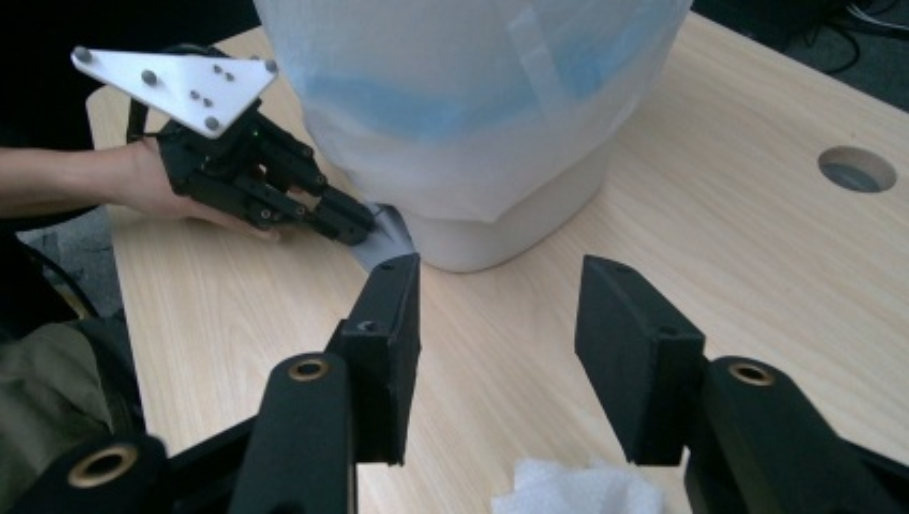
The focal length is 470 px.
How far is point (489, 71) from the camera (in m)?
0.182
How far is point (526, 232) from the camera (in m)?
0.314
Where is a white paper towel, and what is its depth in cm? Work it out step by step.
Location: (556, 489)
Opposite edges: (515, 486), (650, 486)
Size in pixels = 650 − 515 = 135 px
Actual size ≈ 6.6 cm
Depth = focal length × actual size / size in pixels = 470 × 6.6 / 135 = 23.0 cm
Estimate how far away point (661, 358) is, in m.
0.071
